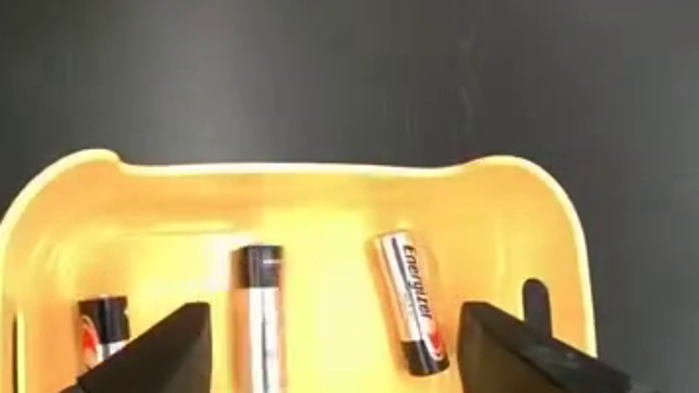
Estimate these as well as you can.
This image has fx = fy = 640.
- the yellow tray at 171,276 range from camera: 193mm
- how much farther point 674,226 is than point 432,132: 37mm
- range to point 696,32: 320mm
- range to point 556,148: 271mm
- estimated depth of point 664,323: 272mm
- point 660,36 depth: 311mm
